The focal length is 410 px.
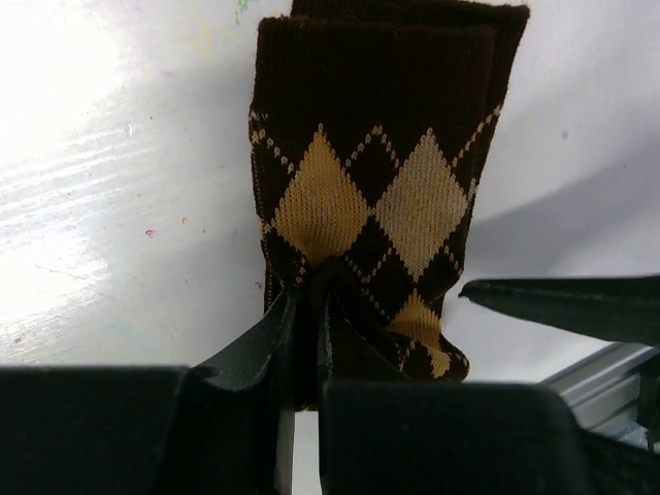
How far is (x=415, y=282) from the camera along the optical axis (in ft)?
0.502

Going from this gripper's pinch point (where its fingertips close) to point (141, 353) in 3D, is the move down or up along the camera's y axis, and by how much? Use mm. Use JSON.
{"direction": "down", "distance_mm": 20}

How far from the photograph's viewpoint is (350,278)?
14.5 cm

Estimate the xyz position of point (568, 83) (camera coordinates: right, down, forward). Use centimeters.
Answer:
(10.1, -7.0, 16.7)

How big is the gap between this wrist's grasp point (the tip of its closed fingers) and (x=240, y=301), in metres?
0.028

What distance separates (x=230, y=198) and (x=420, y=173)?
65 millimetres

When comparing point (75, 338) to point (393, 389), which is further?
point (75, 338)

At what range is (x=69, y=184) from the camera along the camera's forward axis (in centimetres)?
12.2

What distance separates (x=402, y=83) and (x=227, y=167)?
0.062 meters

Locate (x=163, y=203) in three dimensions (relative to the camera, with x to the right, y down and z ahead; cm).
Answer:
(-5.4, -1.5, 13.2)

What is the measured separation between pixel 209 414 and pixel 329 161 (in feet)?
0.321

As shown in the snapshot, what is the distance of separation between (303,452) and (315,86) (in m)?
0.094

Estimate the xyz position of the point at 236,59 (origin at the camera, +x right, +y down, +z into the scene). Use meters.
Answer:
(-0.029, -0.059, 0.125)

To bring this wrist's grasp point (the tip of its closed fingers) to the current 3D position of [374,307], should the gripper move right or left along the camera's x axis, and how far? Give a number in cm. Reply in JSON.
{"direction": "right", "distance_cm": 2.3}

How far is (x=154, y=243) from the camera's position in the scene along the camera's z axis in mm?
136

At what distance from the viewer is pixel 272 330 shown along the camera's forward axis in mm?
101

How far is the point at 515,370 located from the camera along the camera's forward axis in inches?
8.66

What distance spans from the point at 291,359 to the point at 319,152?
0.066 meters

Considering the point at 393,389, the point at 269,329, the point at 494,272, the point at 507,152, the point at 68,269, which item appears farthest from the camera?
the point at 494,272

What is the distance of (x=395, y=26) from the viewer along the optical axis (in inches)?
4.46

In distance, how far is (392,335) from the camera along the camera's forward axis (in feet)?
0.507

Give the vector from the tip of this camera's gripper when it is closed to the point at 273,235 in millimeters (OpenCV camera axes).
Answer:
(-12, -22, -18)

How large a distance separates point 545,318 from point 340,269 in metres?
0.066

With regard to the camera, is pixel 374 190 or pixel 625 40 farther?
pixel 625 40

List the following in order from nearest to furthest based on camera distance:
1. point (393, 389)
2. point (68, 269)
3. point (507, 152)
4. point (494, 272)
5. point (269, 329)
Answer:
point (393, 389)
point (269, 329)
point (68, 269)
point (507, 152)
point (494, 272)

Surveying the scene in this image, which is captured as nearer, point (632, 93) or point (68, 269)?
point (68, 269)

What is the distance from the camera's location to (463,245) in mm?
154
